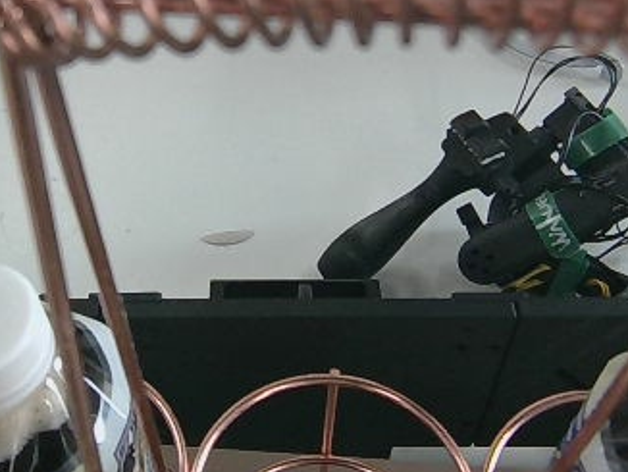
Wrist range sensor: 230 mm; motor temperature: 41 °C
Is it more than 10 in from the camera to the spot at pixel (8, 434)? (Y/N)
N
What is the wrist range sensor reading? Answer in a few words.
230 mm
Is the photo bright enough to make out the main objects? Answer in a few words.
Yes, it is bright enough.
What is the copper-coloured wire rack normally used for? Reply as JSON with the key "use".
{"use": "holding or storing items"}
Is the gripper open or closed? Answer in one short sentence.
I can't tell from this photo whether the gripper is open or closed.
